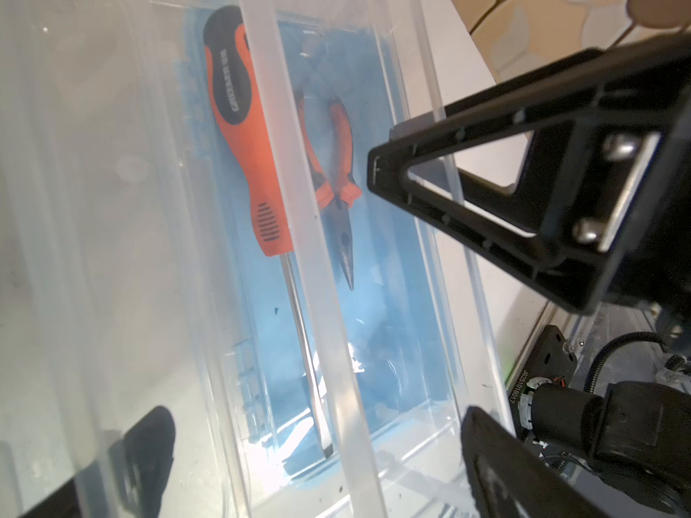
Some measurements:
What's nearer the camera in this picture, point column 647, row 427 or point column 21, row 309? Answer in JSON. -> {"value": "point column 21, row 309"}
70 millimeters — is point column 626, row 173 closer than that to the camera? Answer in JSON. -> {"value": false}
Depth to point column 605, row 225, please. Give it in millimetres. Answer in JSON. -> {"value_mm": 109}
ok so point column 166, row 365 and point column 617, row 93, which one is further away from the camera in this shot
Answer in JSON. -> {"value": "point column 166, row 365"}
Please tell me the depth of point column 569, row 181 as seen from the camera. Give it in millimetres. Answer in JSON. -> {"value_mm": 112}
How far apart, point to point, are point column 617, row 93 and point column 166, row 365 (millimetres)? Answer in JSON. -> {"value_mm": 264}
